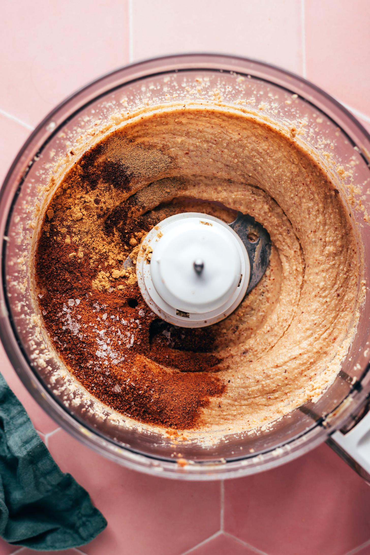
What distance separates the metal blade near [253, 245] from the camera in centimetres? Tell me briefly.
Approximately 30.8 cm.
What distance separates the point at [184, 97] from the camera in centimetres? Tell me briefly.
Approximately 28.4 cm.
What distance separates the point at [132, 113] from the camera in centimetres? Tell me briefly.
Approximately 28.3 cm.
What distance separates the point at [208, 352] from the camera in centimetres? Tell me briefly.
Approximately 30.5 cm.
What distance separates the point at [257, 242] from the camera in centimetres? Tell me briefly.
Approximately 30.8 cm.
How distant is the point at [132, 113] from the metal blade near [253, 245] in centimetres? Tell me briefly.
About 9.1 cm apart.
